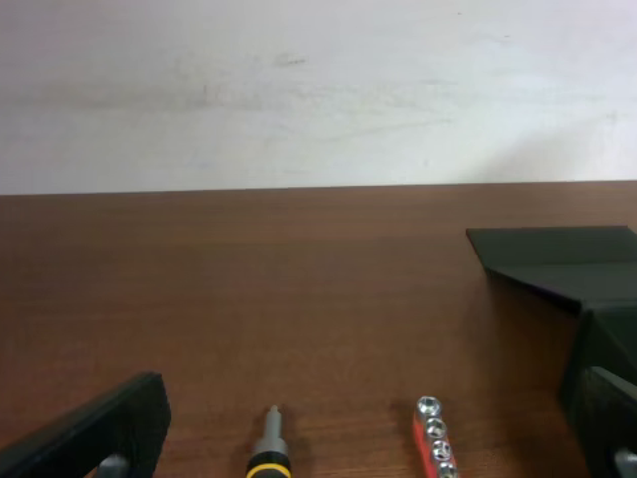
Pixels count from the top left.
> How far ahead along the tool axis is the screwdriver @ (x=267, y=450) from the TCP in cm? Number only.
9.6
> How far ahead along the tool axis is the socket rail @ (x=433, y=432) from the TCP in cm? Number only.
11.5
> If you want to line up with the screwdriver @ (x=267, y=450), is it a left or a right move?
left
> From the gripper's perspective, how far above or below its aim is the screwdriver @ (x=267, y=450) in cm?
down: 14.4
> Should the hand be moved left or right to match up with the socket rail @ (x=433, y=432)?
right
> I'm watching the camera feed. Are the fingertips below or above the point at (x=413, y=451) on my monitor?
above
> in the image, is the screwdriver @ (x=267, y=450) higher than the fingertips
no
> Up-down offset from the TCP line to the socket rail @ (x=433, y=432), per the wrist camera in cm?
down: 15.1
